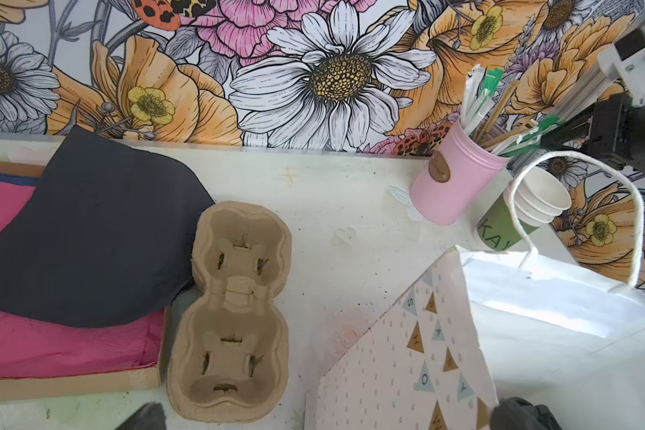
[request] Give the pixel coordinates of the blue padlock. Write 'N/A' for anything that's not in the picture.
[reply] N/A
[request] Point to a brown cup carrier, then give the depth in centimetres. Write 'N/A' for anything that's not in the picture.
[reply] (x=233, y=318), 34 cm
